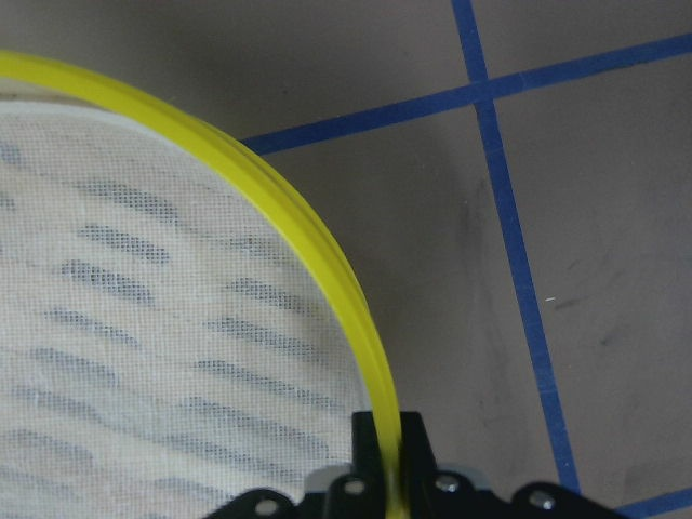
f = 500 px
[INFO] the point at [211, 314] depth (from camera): 16.9 cm
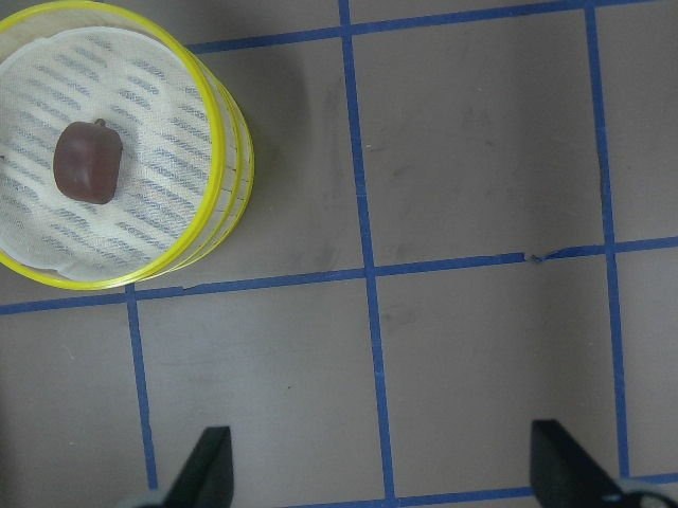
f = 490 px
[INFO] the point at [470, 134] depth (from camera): 47.6 cm
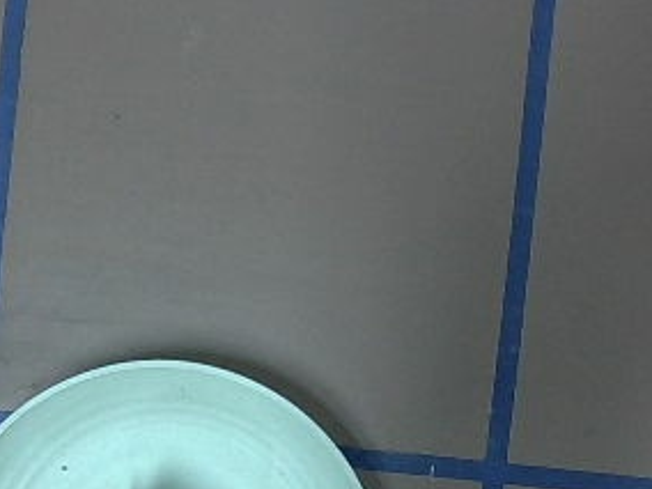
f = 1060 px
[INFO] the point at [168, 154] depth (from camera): 50.2 cm
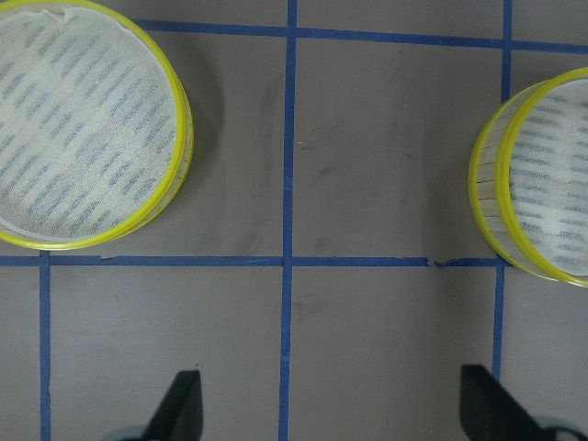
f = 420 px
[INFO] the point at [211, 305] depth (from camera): 44.0 cm
